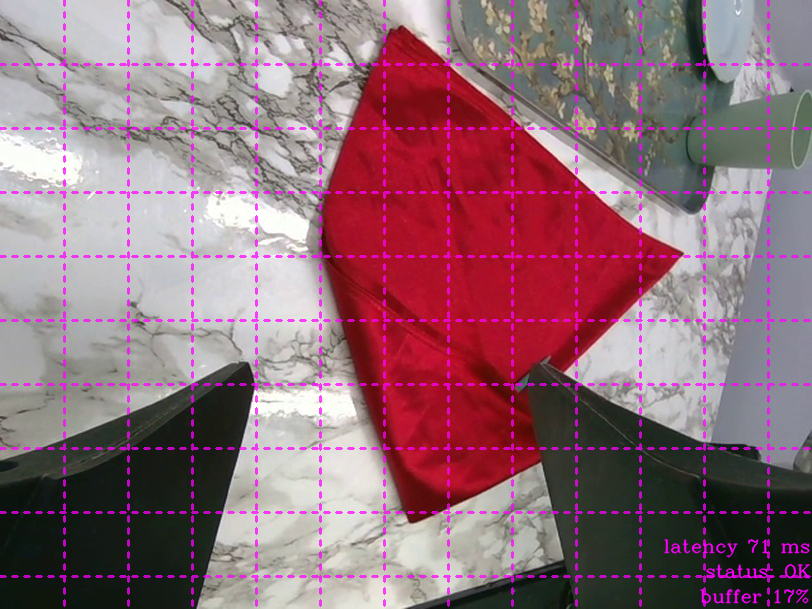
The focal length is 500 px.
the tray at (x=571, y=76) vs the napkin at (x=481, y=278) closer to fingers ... The napkin.
